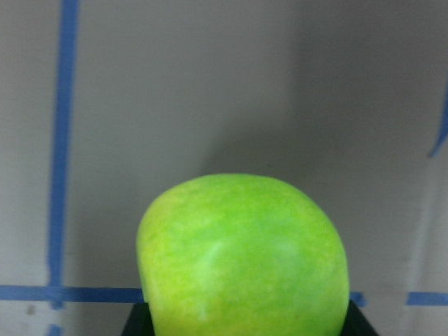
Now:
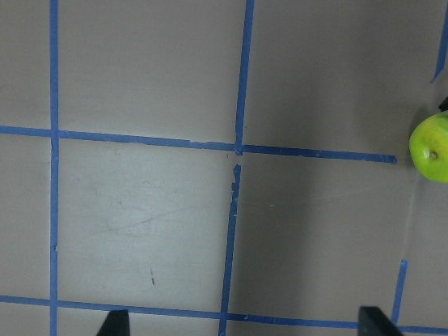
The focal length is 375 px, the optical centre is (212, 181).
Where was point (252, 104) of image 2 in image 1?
[84, 207]
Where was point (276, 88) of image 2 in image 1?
[130, 174]
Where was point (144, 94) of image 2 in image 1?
out of view
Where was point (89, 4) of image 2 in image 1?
out of view
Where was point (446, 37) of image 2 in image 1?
out of view
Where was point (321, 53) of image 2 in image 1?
[217, 104]
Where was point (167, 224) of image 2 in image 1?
out of view
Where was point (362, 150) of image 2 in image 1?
hidden
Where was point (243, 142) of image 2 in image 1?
[72, 281]
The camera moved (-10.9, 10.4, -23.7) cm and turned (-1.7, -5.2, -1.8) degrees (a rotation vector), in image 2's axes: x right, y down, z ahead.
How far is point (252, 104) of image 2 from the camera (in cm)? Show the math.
In image 1: (84, 207)
Lens distortion: small
With the camera's turn undone = (84, 207) rotated by (1.7, 5.2, 1.8) degrees = (121, 192)
Shift in x = 121 - 252 = -131 px
Pixels from centre = 121 - 212 = -91 px
Depth = (focal length * move right - pixels from centre * move ahead) / shift = (375 * (-10.9) - (-91) * (-23.7)) / (-131) = (-4087.5 - 2156.7) / (-131) = -6244.2 / (-131) = 47.7 cm
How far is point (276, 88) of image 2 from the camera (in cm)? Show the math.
In image 1: (130, 174)
Lens distortion: small
With the camera's turn undone = (130, 174) rotated by (1.7, 5.2, 1.8) degrees = (165, 161)
Shift in x = 165 - 276 = -111 px
Pixels from centre = 165 - 212 = -47 px
Depth = (focal length * move right - pixels from centre * move ahead) / shift = (375 * (-10.9) - (-47) * (-23.7)) / (-111) = (-4087.5 - 1113.9) / (-111) = -5201.4 / (-111) = 46.9 cm
